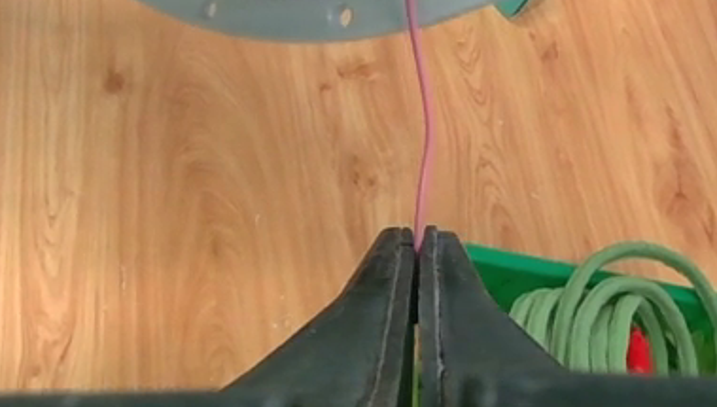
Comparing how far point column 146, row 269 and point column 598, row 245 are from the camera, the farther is point column 598, row 245.
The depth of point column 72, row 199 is 0.48 m.
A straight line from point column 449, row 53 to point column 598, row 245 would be 0.19 m long.
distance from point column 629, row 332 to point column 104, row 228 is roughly 0.31 m
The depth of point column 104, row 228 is 0.48 m.
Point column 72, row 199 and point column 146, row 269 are 0.06 m apart.
